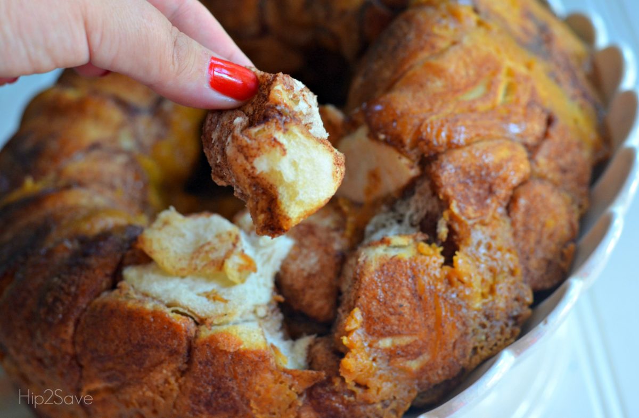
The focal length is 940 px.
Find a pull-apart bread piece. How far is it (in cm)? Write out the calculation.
Pixel: (274, 153)
Opposite edges: (256, 70), (296, 224)
Span in pixels = sqrt((296 - 256)**2 + (224 - 70)**2) = 159 px
Actual span ~ 4.3 cm
Distance = focal length * actual span / span in pixels = 940 * 4.3 / 159 = 25.4 cm
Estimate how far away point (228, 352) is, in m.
0.280
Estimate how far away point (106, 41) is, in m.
0.259
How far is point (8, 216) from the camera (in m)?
0.341
